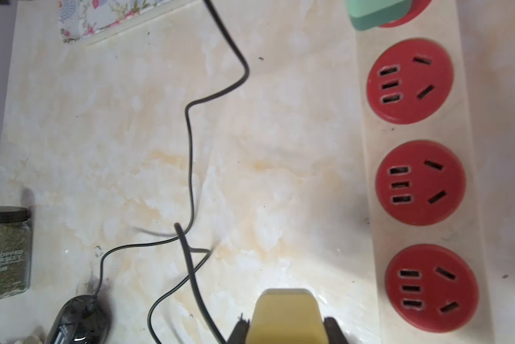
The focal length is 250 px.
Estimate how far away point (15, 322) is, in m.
0.357
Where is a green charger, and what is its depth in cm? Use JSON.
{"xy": [378, 2], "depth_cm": 10.2}
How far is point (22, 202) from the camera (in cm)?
34.9
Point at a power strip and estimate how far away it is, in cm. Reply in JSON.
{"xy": [425, 217], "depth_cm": 11.5}
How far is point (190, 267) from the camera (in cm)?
21.5
